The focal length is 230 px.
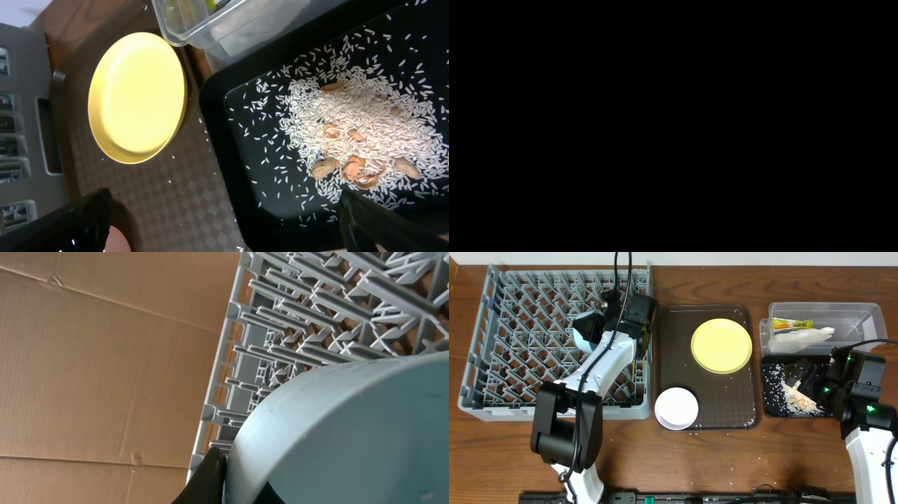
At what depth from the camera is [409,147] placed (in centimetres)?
19.0

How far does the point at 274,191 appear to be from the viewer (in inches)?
9.46

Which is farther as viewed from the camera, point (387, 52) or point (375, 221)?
point (387, 52)

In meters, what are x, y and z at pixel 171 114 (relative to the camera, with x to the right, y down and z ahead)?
(-0.068, -0.013, 0.302)

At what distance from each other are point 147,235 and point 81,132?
213 mm

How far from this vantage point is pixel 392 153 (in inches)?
7.67

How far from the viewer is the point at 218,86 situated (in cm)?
25.3

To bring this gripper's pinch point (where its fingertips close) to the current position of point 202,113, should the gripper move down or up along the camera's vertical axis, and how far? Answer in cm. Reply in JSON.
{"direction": "up", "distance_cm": 4.7}

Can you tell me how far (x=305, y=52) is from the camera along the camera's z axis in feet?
0.760

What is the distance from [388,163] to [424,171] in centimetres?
2.5

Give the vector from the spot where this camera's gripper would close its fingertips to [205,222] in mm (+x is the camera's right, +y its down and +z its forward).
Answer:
(-20, 84, 180)

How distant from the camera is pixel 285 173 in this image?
23.6 centimetres

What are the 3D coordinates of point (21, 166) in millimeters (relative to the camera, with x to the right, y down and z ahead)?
(-315, 66, 354)

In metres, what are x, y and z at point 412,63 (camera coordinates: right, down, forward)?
(0.162, -0.053, 0.192)

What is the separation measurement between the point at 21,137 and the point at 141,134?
0.217 metres

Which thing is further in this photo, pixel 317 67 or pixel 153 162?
pixel 153 162

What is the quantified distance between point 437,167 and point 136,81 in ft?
1.146

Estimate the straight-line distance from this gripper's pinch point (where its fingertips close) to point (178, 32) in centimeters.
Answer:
14.8

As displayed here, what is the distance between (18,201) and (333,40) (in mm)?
468

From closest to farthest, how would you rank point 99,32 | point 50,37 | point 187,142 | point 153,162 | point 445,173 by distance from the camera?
point 445,173 → point 187,142 → point 153,162 → point 99,32 → point 50,37

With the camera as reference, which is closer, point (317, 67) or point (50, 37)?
point (317, 67)

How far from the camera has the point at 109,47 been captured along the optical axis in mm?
371

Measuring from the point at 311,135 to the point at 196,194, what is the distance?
155 mm

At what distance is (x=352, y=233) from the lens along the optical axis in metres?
0.087

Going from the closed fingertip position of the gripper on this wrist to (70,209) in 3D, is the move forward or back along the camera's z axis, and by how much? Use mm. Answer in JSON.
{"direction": "back", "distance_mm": 23}

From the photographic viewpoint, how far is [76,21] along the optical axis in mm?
422

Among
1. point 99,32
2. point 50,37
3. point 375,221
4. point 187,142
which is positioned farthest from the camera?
point 50,37
